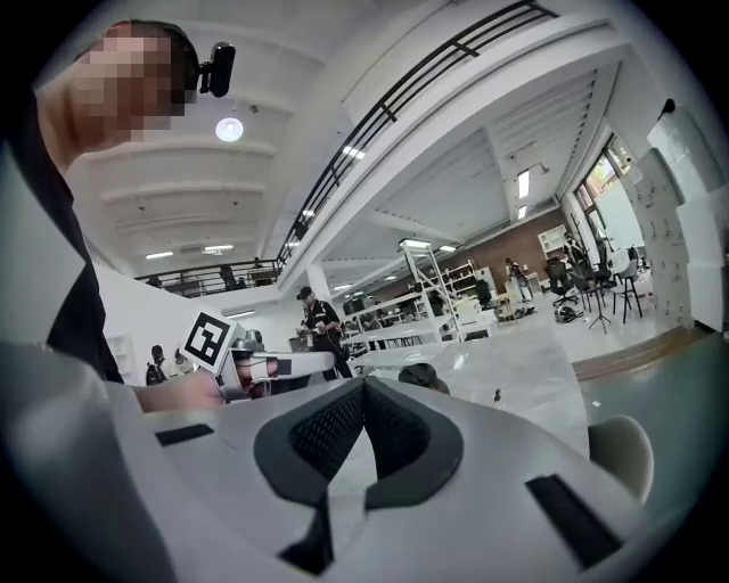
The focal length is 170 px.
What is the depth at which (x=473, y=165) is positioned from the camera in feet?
6.37

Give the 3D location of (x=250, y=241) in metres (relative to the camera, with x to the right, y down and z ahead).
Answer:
(-5.378, -2.397, 7.000)

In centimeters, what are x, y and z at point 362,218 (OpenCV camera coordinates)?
(-3.5, -102.5, 223.5)

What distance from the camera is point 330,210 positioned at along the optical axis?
227.8 cm

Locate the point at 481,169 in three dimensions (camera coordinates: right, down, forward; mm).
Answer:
(1792, -1924, 2025)

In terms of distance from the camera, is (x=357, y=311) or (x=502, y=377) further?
(x=357, y=311)

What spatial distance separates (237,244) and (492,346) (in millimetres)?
9198

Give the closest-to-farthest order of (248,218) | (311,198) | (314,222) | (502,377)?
(502,377)
(314,222)
(311,198)
(248,218)

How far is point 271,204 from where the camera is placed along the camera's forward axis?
462.3 cm

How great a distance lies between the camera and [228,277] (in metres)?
4.34

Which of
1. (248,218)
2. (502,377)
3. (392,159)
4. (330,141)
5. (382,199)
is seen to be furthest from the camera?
(248,218)

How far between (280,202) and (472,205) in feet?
16.18

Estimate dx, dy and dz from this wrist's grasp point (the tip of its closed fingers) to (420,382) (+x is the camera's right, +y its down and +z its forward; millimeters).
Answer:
(131, 146, 245)

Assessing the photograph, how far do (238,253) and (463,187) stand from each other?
9.10 meters

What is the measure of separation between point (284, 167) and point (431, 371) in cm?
533.2

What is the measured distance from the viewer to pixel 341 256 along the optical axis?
420.9 cm

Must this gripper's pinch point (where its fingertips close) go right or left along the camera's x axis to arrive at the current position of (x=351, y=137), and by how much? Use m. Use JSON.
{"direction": "left", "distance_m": 0.202}

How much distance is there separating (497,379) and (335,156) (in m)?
3.28

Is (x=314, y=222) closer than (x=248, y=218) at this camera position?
Yes

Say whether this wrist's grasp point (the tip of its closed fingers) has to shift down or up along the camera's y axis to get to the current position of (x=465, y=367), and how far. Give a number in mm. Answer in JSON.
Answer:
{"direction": "down", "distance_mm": 284}

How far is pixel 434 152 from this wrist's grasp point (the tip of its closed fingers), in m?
1.97

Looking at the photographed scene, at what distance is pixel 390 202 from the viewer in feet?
8.18

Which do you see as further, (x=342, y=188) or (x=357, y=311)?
(x=357, y=311)

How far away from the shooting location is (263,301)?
15.236 ft

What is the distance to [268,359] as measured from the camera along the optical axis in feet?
0.58

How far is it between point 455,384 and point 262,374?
2.256 feet

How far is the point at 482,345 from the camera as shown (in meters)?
0.82
